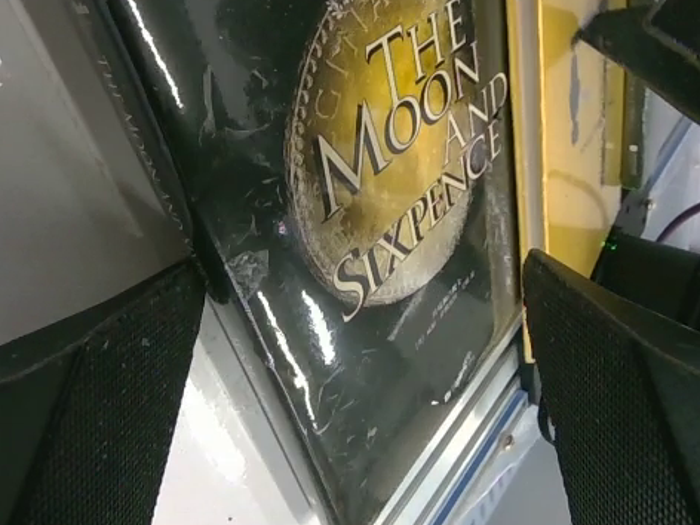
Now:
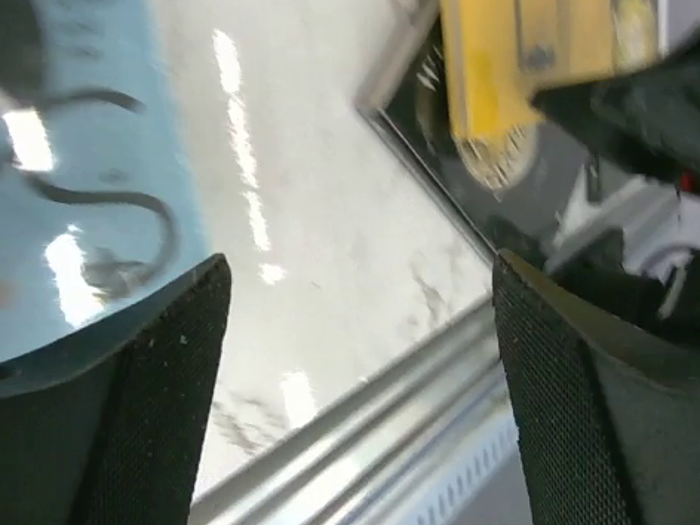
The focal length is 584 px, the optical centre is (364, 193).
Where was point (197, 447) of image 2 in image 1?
on the gripper
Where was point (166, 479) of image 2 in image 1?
on the gripper
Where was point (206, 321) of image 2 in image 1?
on the gripper
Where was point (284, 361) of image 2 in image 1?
out of view
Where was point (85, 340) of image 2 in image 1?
on the gripper
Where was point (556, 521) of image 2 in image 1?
on the gripper
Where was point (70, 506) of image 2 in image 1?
on the gripper
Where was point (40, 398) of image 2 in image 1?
on the gripper
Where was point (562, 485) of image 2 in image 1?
on the gripper
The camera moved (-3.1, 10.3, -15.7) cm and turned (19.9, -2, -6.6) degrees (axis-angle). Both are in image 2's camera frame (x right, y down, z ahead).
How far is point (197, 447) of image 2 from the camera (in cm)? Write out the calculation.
In image 1: it moves with the camera, so can't triangulate
Depth by eye ≈ 12.3 cm
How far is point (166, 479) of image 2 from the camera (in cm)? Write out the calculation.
In image 1: it moves with the camera, so can't triangulate
Depth by eye ≈ 10.4 cm
